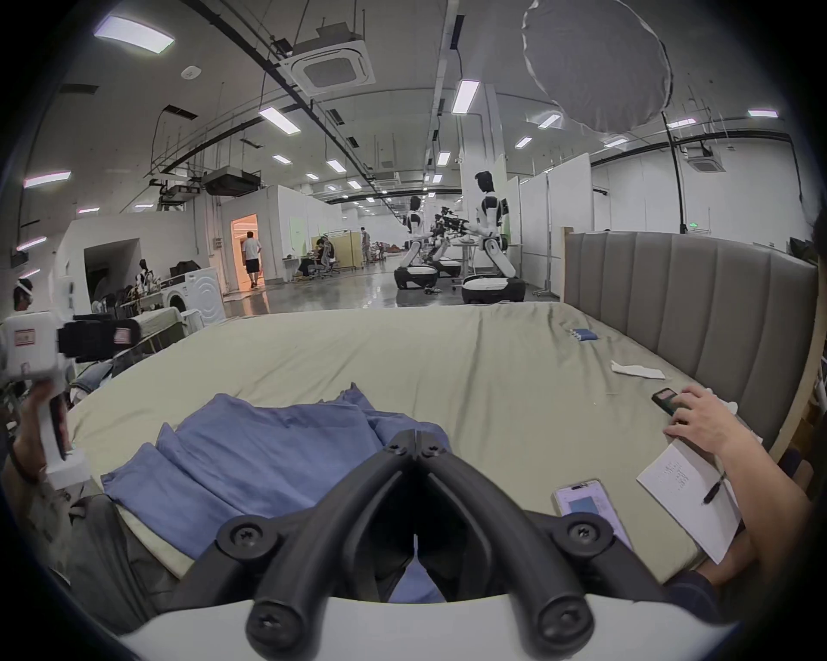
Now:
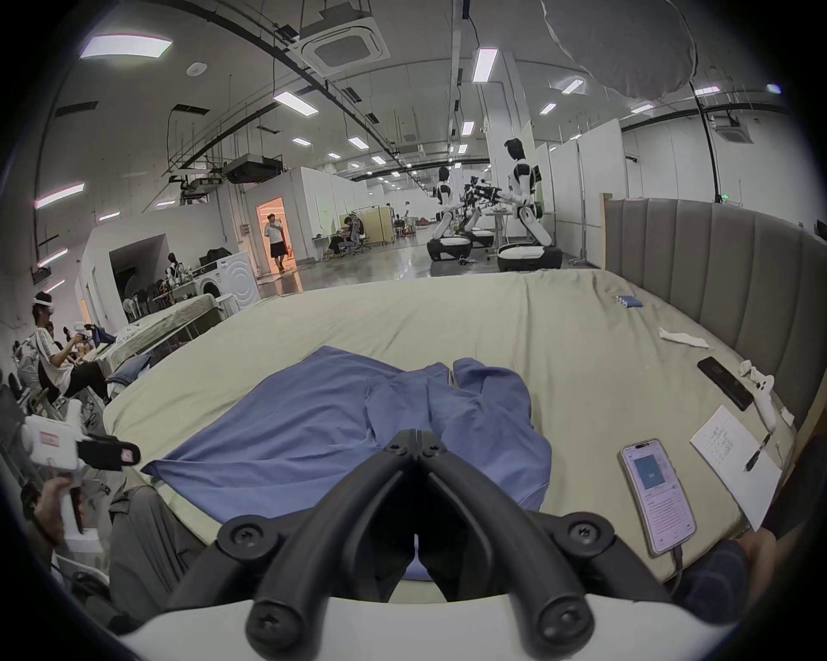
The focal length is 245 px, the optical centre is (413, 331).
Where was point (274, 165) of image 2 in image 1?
[252, 180]
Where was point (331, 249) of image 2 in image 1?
[301, 271]
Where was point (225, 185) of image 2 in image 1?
[203, 196]
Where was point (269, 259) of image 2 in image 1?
[239, 276]
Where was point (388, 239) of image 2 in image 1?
[357, 264]
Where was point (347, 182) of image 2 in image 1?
[322, 204]
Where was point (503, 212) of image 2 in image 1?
[471, 243]
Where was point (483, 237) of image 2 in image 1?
[450, 267]
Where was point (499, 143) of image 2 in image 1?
[471, 175]
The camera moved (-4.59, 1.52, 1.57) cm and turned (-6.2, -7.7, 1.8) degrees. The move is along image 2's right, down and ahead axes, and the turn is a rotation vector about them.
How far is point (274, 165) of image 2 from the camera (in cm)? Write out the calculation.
Match in image 1: (252, 180)
Lens distortion: too large to triangulate
Depth by eye ≈ 541.9 cm
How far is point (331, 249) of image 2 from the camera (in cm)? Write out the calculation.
Match in image 1: (301, 271)
Lens distortion: too large to triangulate
Depth by eye ≈ 690.0 cm
